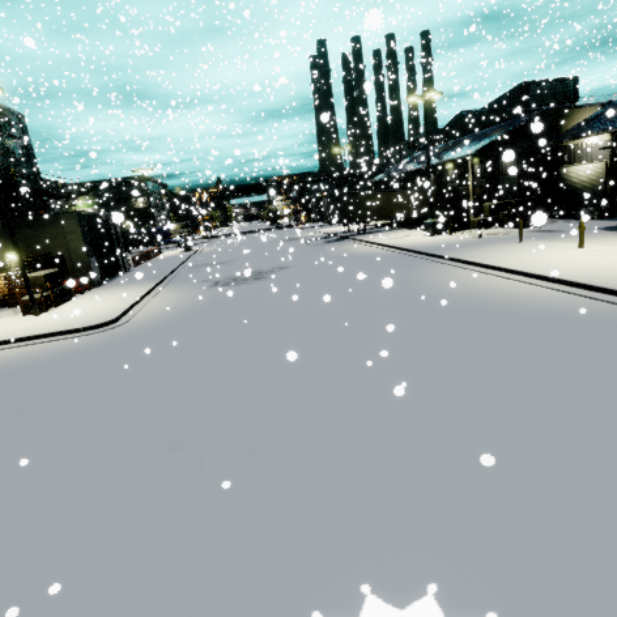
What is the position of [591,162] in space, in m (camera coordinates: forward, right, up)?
(33.31, 22.49, 11.55)

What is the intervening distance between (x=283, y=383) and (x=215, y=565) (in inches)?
183

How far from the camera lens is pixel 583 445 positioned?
559 cm

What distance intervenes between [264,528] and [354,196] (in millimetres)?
36554

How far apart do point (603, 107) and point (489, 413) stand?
36.3m

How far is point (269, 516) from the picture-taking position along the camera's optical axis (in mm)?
5043

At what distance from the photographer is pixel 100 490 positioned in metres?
6.08

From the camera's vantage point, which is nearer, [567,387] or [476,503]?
[476,503]

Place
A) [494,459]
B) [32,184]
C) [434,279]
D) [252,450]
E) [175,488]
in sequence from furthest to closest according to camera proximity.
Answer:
1. [32,184]
2. [434,279]
3. [252,450]
4. [175,488]
5. [494,459]

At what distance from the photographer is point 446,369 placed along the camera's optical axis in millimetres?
8534

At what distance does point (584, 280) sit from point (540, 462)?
9565 millimetres

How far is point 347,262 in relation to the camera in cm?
2547

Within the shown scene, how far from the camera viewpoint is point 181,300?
2044 cm

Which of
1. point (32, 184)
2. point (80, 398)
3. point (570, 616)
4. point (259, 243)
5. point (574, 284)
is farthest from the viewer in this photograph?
point (259, 243)

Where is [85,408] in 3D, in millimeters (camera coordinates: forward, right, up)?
(9072, -4839, -2180)

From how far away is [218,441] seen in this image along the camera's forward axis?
6.97 metres

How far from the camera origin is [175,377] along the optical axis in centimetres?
1020

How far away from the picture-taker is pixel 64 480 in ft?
21.2

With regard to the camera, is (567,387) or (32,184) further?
(32,184)

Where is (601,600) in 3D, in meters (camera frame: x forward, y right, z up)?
(3.53, 2.51, -2.51)

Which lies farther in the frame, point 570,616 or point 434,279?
point 434,279

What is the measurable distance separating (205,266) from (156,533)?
30.3m

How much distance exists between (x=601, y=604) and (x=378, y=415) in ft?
12.7
